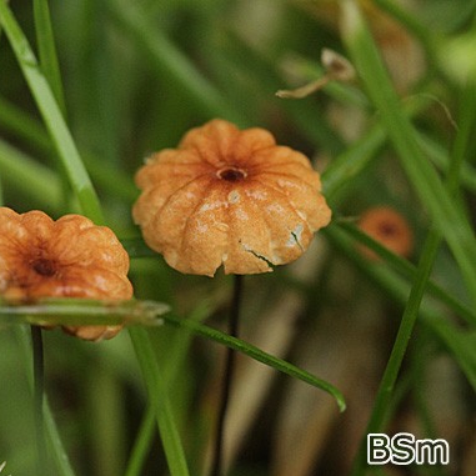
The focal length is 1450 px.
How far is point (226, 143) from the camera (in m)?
0.112
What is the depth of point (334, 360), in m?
0.153
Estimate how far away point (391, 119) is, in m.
0.098
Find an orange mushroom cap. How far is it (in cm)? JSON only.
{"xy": [228, 203], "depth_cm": 10.4}
